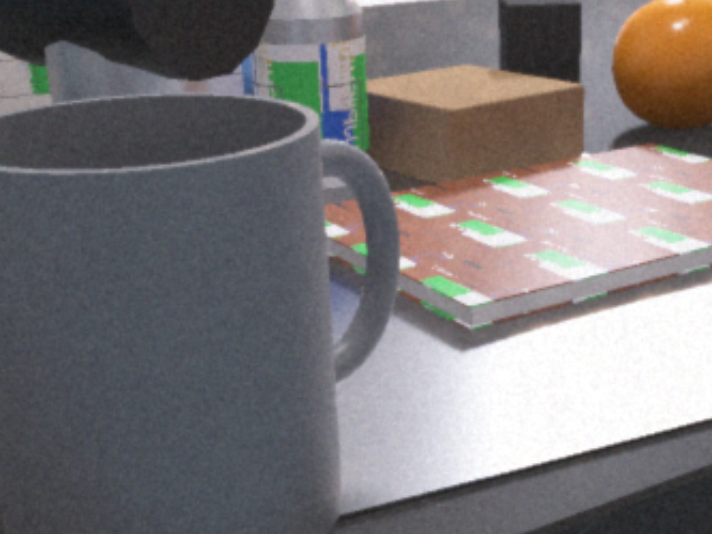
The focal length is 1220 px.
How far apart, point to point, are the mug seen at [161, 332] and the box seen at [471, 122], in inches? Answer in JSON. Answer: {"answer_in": 14.9}
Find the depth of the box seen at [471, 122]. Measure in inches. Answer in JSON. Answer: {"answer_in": 24.2}
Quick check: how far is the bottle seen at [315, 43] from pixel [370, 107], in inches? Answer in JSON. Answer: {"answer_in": 2.6}
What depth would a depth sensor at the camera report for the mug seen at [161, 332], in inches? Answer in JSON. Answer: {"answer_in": 10.2}
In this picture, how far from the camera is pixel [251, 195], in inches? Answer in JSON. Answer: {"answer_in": 10.3}
